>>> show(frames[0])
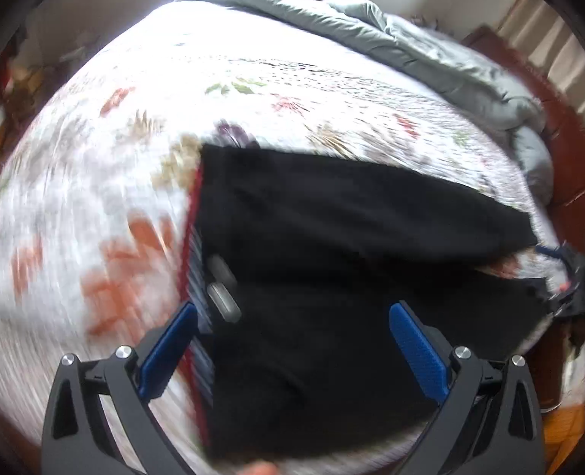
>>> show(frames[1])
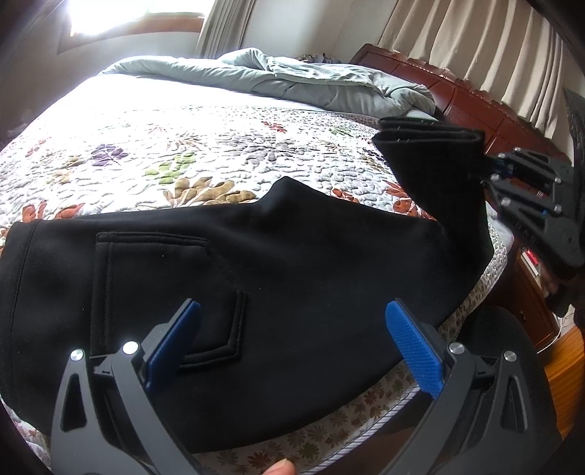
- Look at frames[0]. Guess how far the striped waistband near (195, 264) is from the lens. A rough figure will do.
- about 20 centimetres
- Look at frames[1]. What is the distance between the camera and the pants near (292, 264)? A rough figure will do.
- about 20 centimetres
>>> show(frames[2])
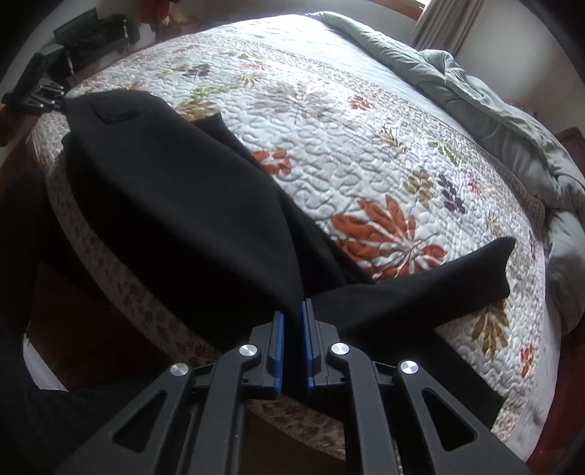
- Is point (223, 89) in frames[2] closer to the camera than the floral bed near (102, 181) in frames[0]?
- no
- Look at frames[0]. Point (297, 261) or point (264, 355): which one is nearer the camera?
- point (264, 355)
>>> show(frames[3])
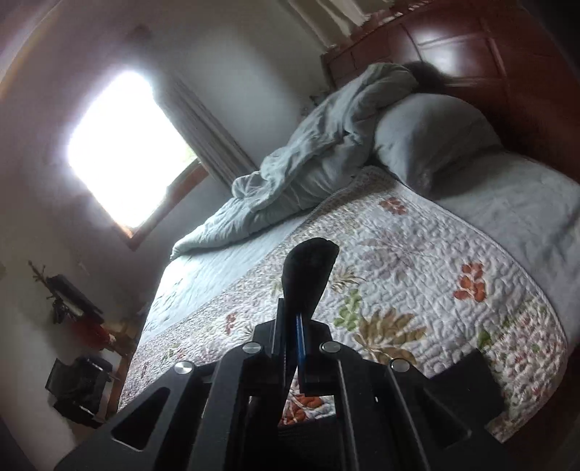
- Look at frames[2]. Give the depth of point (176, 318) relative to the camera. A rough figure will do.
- about 19 centimetres
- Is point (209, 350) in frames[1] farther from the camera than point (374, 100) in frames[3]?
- no
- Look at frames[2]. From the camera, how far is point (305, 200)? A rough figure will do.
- about 26 centimetres
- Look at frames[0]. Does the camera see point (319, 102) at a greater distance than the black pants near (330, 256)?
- yes
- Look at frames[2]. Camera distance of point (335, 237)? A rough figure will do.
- about 25 centimetres
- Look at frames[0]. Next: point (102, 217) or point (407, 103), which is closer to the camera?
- point (102, 217)
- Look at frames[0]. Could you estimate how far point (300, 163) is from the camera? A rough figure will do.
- about 29 centimetres
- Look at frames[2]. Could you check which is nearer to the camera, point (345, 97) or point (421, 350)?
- point (421, 350)
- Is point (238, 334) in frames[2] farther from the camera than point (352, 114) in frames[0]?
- no
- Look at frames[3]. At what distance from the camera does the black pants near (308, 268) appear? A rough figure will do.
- about 11 centimetres
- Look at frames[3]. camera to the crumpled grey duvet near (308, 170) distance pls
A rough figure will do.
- about 76 centimetres
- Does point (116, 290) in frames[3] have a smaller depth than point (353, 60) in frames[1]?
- no
